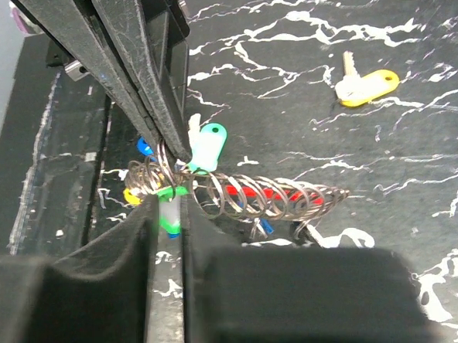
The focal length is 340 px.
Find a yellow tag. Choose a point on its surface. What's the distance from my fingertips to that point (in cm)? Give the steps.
Where the fingertips would meet: pixel (167, 200), depth ~ 14.9 cm
Yellow tag: pixel (379, 82), depth ~ 27.0 cm
Ahead = object depth - fingertip depth = 27.0 - 14.9 = 12.1 cm
Right of the fingertips ~ 16.5 cm
Down from the fingertips ~ -8.2 cm
Straight-line distance = sqrt(ahead**2 + right**2 + down**2) = sqrt(12.1**2 + 16.5**2 + (-8.2)**2) = 22.0 cm
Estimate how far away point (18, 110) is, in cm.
36.4
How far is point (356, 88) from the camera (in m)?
0.272
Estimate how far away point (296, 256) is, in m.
0.033
